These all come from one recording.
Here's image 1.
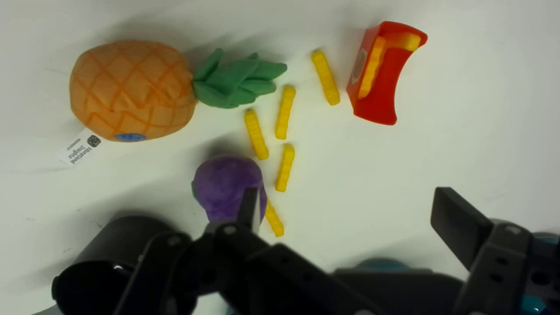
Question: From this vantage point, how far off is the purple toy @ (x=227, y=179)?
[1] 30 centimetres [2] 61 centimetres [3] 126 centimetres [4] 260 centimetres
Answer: [1] 30 centimetres

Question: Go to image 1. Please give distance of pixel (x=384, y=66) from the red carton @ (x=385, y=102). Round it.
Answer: 3 centimetres

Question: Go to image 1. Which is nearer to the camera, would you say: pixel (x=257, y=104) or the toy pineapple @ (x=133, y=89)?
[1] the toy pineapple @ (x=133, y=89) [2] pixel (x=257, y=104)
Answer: [1] the toy pineapple @ (x=133, y=89)

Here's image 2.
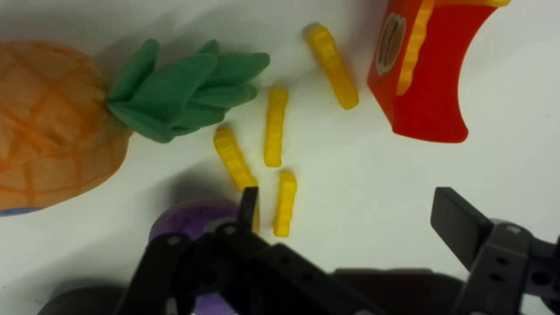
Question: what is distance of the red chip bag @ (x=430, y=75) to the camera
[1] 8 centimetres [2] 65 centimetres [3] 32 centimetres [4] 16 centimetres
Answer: [4] 16 centimetres

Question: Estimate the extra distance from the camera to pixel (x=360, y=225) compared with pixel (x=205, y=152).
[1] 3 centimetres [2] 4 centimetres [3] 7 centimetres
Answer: [2] 4 centimetres

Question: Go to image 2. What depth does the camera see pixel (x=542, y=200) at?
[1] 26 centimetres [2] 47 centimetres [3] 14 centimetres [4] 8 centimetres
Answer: [1] 26 centimetres

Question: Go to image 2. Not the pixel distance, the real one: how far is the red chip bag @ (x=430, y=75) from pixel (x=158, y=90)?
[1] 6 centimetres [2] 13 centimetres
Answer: [2] 13 centimetres

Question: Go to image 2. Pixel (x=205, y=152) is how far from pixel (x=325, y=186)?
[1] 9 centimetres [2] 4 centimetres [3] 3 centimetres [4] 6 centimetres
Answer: [1] 9 centimetres

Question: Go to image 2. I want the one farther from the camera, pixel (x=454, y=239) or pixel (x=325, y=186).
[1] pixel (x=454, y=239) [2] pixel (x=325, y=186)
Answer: [2] pixel (x=325, y=186)

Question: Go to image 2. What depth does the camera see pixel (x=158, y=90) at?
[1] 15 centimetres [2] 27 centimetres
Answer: [1] 15 centimetres

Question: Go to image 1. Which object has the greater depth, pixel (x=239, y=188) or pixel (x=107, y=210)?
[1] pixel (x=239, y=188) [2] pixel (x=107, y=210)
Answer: [2] pixel (x=107, y=210)

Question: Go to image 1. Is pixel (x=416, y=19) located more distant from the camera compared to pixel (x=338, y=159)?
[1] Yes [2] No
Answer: [2] No

